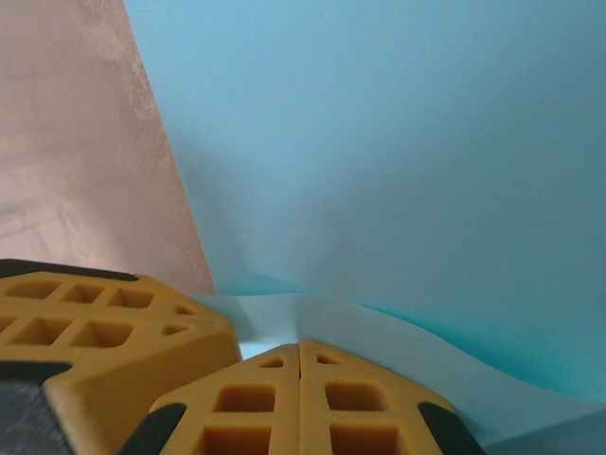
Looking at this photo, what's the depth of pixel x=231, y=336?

3.6 in

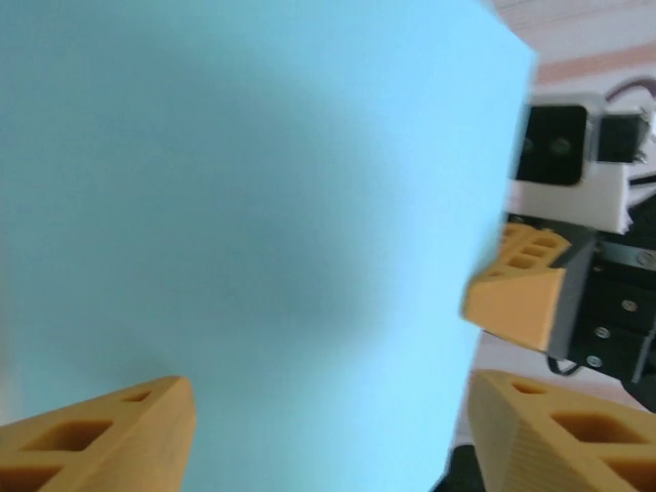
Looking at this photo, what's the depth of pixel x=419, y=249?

5.4 in

